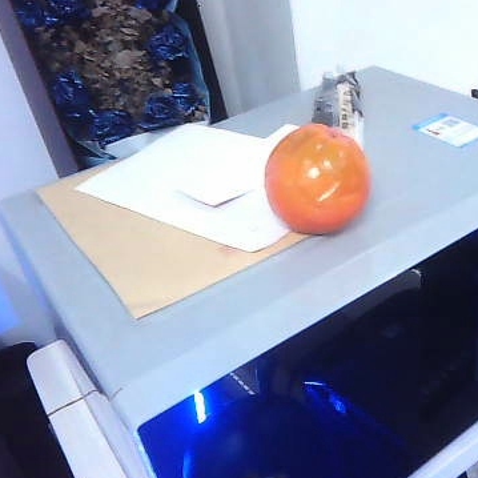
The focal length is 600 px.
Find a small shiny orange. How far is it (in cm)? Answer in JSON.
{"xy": [316, 172], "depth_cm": 40.7}
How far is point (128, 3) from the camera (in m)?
0.739
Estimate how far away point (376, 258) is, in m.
0.421
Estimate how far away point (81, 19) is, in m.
0.714
